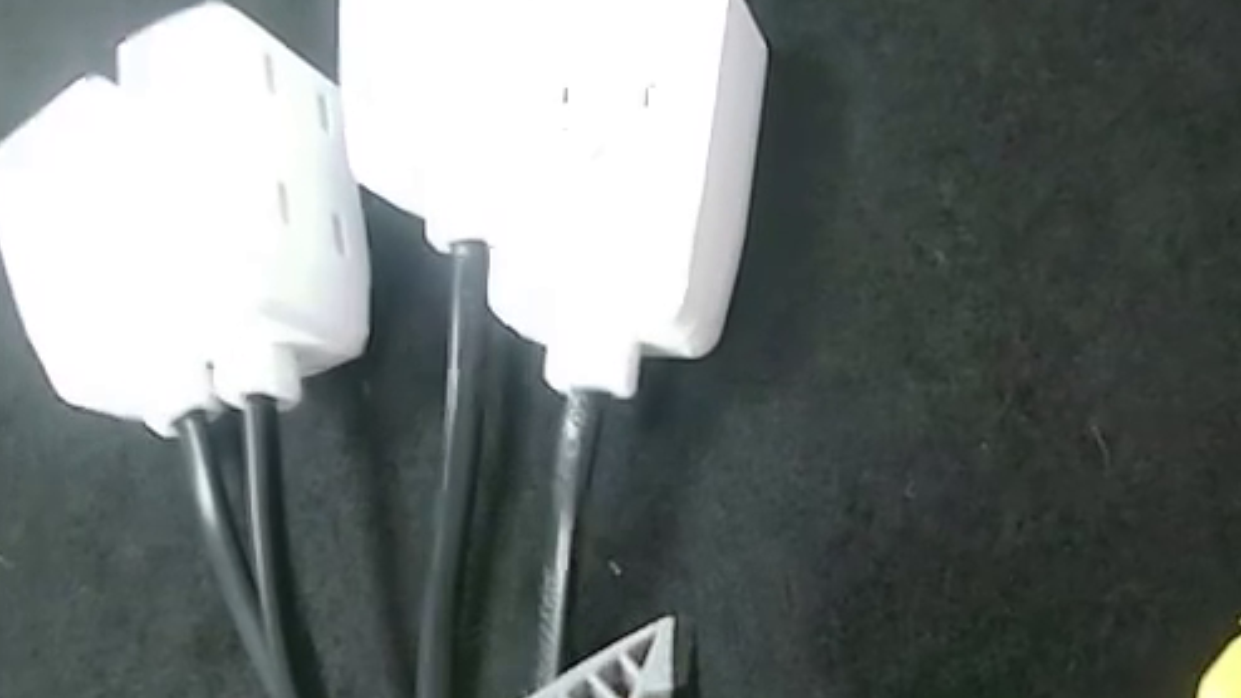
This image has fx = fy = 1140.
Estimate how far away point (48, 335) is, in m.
0.180
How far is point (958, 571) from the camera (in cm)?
14.5
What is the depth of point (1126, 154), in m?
0.147
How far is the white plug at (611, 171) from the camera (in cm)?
15.4
